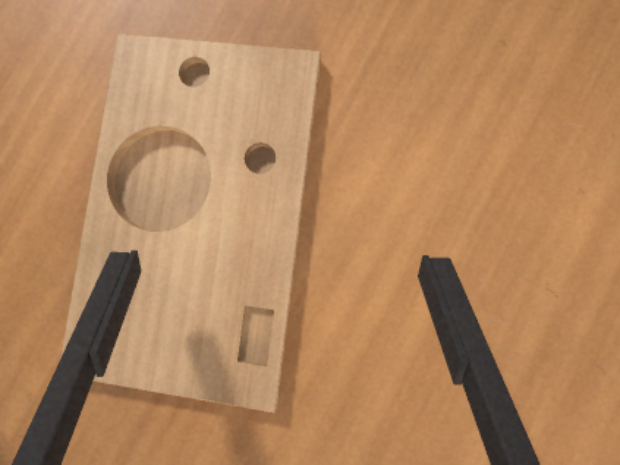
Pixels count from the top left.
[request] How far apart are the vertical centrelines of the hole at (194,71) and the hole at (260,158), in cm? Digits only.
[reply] 4.4
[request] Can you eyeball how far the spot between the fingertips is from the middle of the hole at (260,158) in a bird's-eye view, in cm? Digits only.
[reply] 4.0
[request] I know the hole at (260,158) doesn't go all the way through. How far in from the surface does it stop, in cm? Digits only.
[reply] 0.8
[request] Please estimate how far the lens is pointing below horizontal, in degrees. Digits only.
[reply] 88
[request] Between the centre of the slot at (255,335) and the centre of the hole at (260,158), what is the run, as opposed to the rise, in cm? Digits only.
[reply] 6.6
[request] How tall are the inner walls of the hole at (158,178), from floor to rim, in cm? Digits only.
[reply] 0.8
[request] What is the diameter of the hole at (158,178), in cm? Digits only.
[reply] 4.2
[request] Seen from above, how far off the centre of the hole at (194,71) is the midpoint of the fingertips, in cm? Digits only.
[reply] 8.2
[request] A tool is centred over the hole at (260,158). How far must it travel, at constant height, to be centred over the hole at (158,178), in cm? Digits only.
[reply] 4.0
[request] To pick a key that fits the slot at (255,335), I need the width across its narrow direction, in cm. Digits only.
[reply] 1.1
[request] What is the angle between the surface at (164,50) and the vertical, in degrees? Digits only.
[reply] 90
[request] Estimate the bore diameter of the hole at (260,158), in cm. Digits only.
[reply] 1.2
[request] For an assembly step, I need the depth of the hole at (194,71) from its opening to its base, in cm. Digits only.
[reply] 0.7
